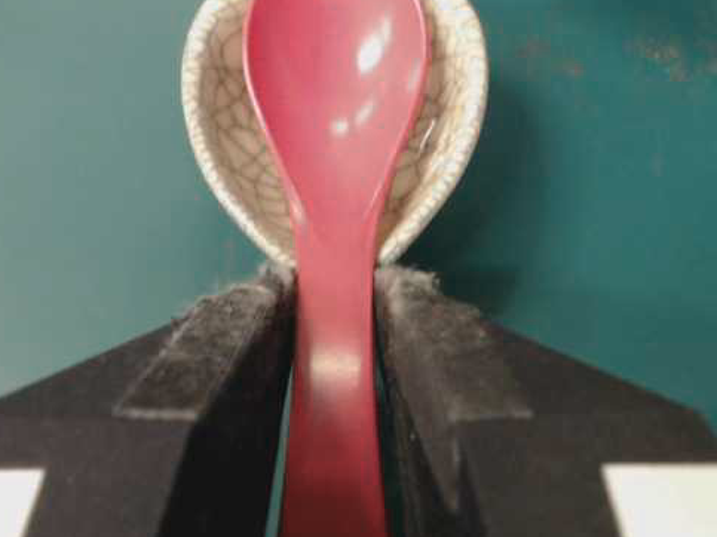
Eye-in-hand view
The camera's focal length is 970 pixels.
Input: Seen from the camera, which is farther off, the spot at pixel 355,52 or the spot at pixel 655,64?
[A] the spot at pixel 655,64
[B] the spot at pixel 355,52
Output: [A] the spot at pixel 655,64
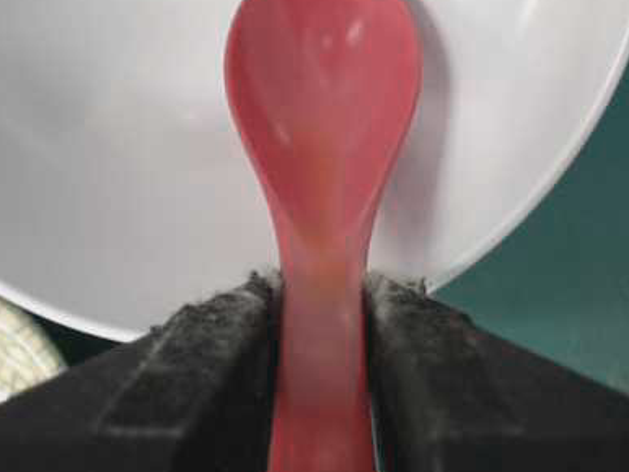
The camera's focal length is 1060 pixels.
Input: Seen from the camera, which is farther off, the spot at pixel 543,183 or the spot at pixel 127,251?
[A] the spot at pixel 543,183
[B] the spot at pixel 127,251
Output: [B] the spot at pixel 127,251
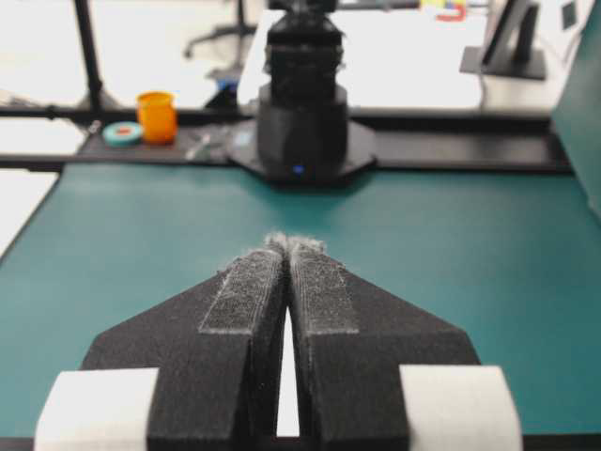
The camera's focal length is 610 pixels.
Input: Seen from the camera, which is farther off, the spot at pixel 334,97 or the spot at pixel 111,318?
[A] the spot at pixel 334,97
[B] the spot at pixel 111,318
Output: [A] the spot at pixel 334,97
